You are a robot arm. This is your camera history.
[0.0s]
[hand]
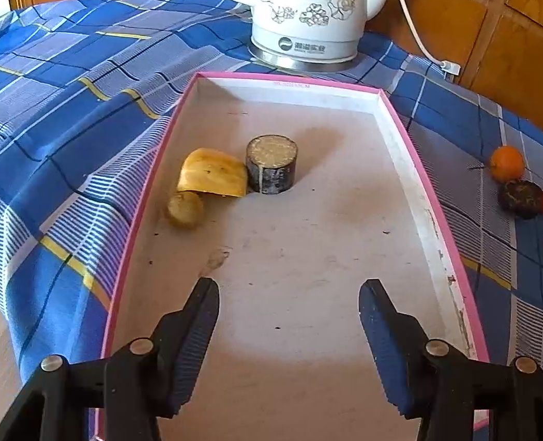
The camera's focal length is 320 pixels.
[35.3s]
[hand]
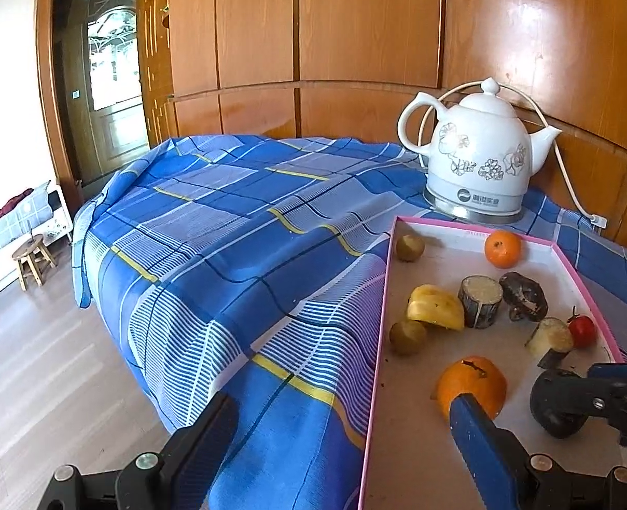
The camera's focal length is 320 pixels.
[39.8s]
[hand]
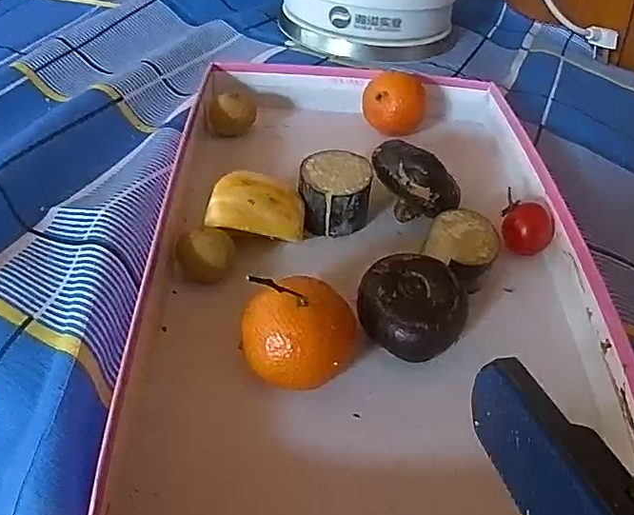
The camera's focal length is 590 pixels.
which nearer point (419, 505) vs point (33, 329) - Point (419, 505).
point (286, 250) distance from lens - 267 mm.
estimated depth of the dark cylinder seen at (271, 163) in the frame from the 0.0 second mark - 203 mm.
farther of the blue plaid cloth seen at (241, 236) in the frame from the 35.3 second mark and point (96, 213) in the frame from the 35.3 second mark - Point (96, 213) in the frame from the 35.3 second mark.
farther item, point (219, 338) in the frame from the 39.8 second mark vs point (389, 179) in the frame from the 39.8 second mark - Point (389, 179) in the frame from the 39.8 second mark.
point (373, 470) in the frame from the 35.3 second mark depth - 133 mm.
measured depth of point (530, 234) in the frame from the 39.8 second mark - 269 mm.
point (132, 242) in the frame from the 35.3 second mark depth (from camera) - 383 mm.
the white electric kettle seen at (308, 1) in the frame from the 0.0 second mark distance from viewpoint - 291 mm.
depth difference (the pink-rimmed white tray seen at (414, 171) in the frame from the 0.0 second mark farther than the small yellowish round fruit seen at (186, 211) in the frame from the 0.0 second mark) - 35 mm.
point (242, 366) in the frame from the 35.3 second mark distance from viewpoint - 202 mm.
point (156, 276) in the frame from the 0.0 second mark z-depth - 174 mm.
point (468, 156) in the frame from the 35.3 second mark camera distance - 351 mm.
